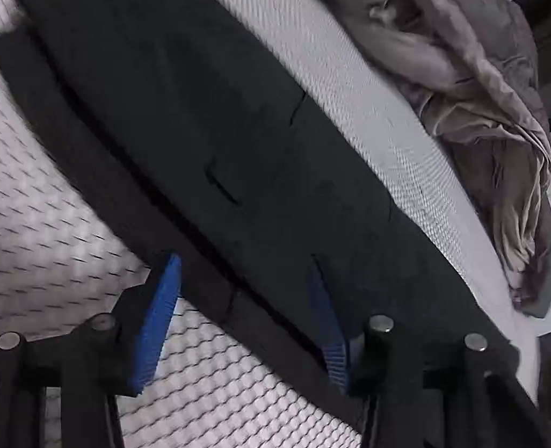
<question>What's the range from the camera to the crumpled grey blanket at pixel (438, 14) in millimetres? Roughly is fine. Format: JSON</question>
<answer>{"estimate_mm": 415}</answer>
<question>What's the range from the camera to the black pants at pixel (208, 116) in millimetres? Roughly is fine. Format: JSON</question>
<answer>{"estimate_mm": 228}</answer>
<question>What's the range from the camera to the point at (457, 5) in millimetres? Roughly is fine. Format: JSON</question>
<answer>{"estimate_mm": 414}</answer>
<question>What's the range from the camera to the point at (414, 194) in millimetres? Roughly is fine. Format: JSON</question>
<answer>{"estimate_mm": 516}</answer>
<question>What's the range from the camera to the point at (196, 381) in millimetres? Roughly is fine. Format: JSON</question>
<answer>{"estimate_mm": 164}</answer>
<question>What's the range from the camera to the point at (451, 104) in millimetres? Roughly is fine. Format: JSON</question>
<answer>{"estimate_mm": 573}</answer>
